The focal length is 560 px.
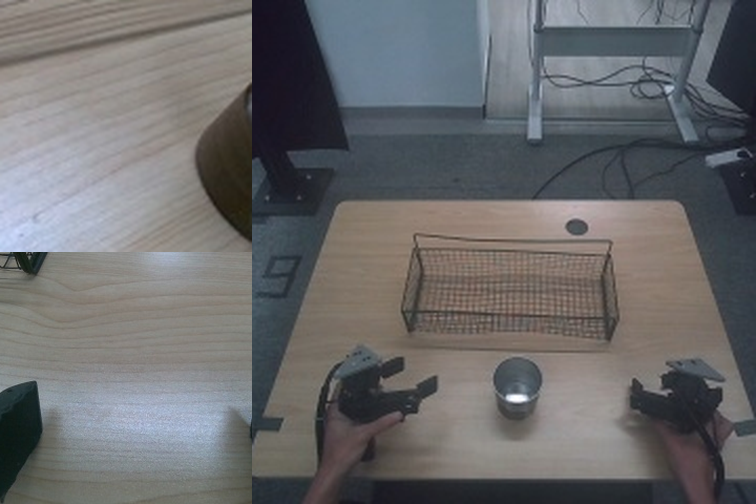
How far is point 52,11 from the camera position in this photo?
26.1 centimetres

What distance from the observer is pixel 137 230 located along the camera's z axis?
0.20 metres

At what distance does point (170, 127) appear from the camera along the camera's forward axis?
24.7 centimetres

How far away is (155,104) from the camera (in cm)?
25.2

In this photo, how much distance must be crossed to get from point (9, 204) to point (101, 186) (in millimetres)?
39

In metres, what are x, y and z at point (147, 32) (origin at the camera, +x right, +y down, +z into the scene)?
(0.009, -0.046, 0.286)

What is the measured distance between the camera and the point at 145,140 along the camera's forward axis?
0.23 metres

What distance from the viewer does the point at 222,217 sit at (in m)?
0.23

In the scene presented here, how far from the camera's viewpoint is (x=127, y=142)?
227 mm

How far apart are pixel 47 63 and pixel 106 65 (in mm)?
30

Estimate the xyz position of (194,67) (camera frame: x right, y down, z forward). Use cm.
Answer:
(3.1, -2.8, 28.5)

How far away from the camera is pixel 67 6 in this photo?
10.57 inches

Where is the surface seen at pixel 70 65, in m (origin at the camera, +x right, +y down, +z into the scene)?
(-0.024, -0.026, 0.241)

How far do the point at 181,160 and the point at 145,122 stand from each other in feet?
0.07

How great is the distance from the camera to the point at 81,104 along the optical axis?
0.23 metres
